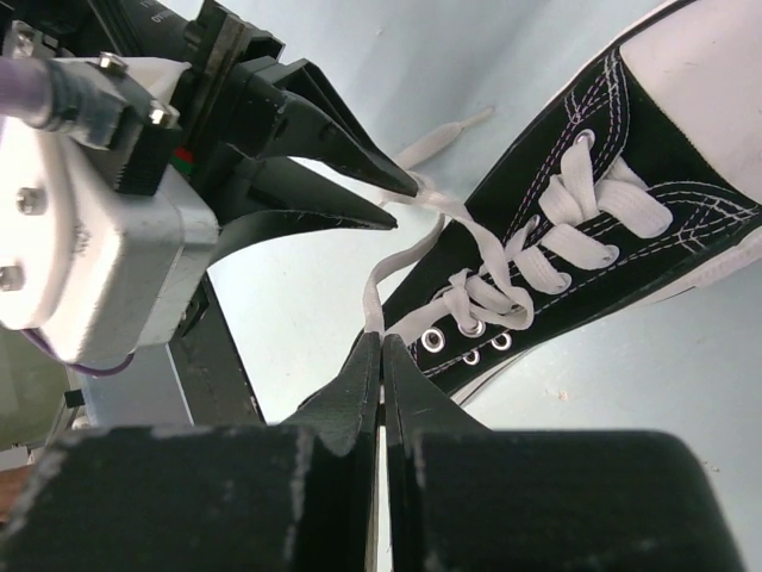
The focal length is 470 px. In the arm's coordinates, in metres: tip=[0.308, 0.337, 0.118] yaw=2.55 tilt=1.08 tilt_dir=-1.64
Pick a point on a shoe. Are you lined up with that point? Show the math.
Shoe: at (619, 154)
Going straight down, the gripper lands at: (443, 332)
Error right in the picture ≈ 0.056 m
Error up in the picture ≈ 0.060 m
Picture right, in the arm's axes = (cos(yaw), sin(yaw)) = (cos(2.55), sin(2.55)) = (-0.830, 0.558)
Picture up, in the arm's axes = (-sin(yaw), cos(yaw)) = (-0.558, -0.830)
Move = error right · picture right + error up · picture up = 0.056 · (-0.830, 0.558) + 0.060 · (-0.558, -0.830) = (-0.080, -0.019) m
Goal = tip + move = (0.308, 0.337) + (-0.080, -0.019) = (0.228, 0.318) m
Length of the move = √((-0.080)² + (-0.019)²) = 0.082 m
Lined up (within 0.02 m)? 0.082 ≥ 0.02, so no
